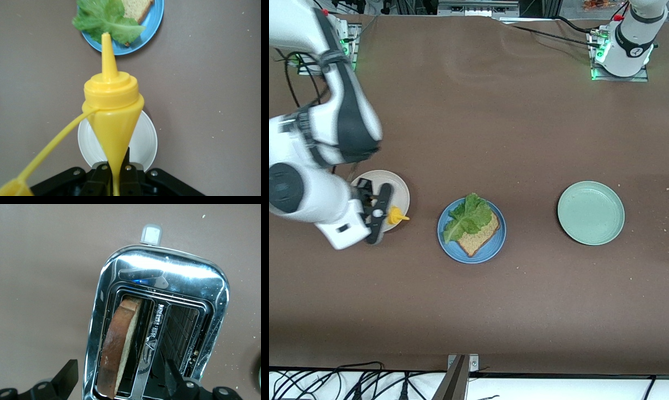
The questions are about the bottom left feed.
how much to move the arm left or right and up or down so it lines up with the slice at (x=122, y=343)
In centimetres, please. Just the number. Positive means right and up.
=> 0.2, 2.9
